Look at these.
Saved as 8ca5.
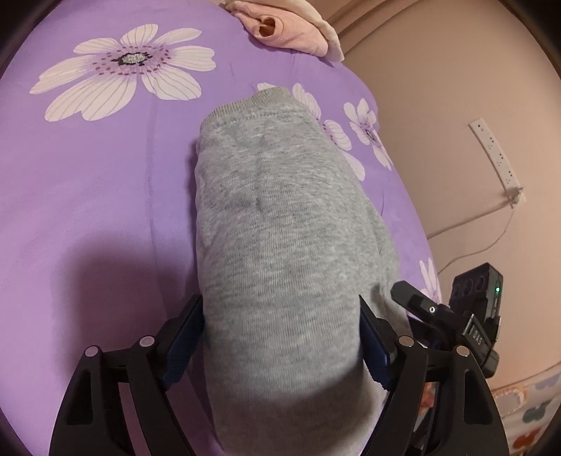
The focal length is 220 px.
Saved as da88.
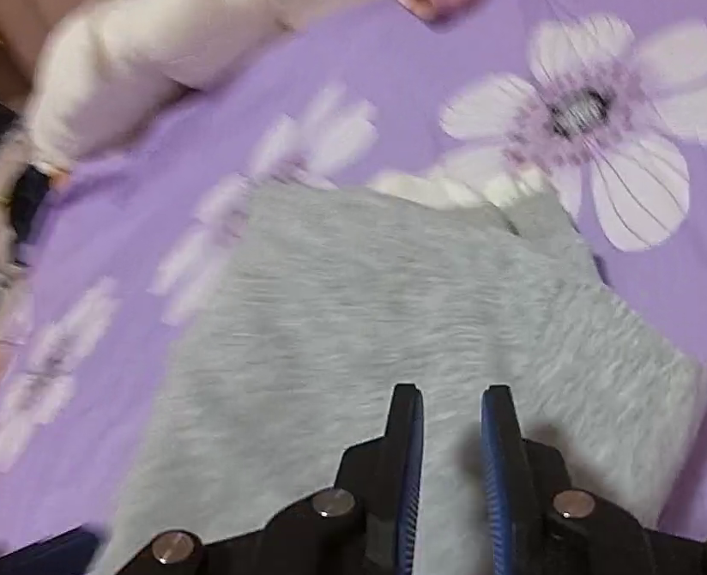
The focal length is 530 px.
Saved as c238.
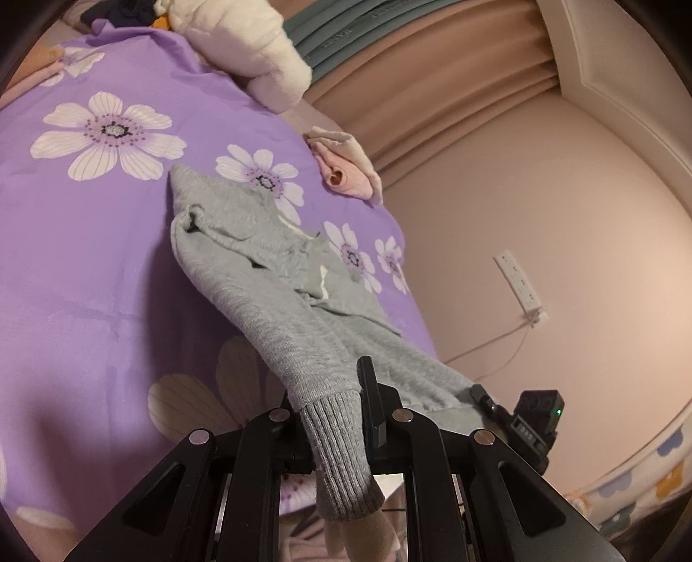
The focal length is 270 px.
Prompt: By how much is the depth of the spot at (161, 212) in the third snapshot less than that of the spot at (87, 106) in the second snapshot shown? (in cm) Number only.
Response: 37.9

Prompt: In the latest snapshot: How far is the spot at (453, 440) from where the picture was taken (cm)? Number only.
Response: 7.0

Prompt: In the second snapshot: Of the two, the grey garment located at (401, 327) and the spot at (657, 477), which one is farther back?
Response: grey garment located at (401, 327)

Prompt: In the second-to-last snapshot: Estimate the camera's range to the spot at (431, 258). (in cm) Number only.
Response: 18.8

